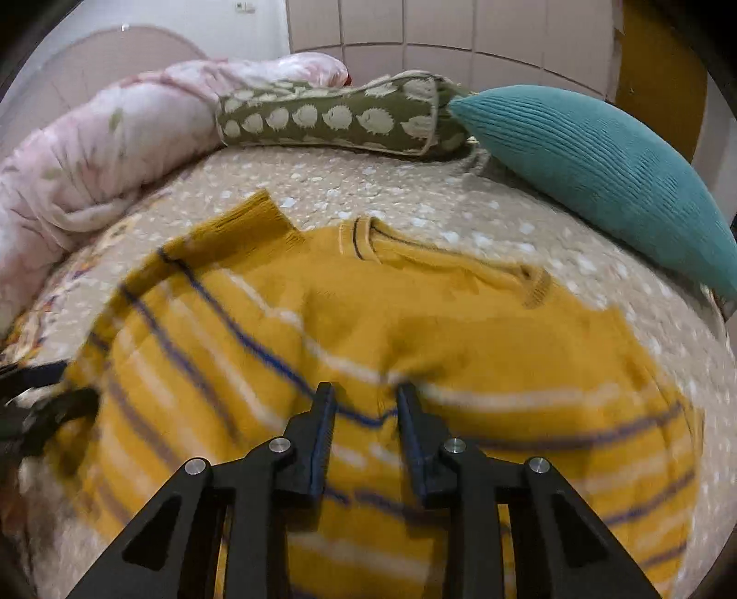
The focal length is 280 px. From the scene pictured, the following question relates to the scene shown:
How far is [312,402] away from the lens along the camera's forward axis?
10.7 cm

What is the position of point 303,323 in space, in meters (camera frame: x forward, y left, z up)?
(0.123, 0.026, -0.003)

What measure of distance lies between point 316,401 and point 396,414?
0.03 meters

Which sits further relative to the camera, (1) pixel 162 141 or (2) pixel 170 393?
(1) pixel 162 141

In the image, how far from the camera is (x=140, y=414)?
9.7 centimetres

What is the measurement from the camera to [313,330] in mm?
123

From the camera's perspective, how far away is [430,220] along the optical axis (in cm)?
23.4

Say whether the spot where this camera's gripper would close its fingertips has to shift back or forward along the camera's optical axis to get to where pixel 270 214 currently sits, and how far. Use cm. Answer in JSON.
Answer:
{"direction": "forward", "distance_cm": 4.3}

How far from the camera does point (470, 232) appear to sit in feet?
0.72

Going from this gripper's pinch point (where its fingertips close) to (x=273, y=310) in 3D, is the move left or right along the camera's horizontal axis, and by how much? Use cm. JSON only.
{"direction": "left", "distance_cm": 4.4}

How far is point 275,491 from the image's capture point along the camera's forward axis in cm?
6.2

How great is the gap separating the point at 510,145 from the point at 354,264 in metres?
0.19

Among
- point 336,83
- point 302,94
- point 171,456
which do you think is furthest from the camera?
point 336,83

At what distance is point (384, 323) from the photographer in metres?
0.12

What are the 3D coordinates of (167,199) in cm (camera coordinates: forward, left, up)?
(31.6, 28.8, 17.3)

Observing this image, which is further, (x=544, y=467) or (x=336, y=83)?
(x=336, y=83)

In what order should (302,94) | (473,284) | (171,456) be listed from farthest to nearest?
(302,94) → (473,284) → (171,456)

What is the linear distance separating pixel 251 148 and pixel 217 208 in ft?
0.68

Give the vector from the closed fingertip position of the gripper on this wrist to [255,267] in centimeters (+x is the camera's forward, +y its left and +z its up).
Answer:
(3.8, 6.9, 6.8)

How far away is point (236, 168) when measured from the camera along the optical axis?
0.34 metres

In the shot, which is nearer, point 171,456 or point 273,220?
point 171,456

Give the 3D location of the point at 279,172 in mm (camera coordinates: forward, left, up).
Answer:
(312, 106, 182)

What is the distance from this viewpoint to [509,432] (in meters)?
0.10

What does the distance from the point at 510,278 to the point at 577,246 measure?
3.76 inches

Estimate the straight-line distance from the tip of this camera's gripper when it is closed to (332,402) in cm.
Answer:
3.1

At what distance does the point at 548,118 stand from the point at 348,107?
222 millimetres

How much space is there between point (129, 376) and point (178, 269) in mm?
77
